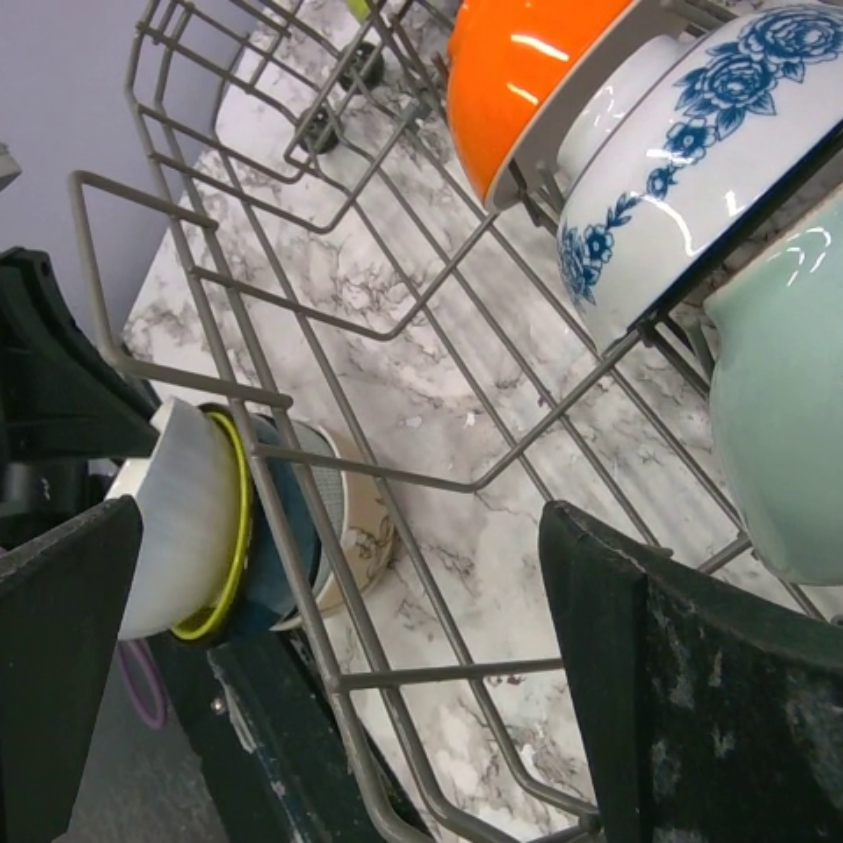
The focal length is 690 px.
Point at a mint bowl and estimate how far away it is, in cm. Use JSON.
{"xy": [814, 424], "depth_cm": 14.6}
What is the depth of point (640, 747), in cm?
9.5
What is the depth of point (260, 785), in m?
0.44
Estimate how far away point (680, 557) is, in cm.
28.1
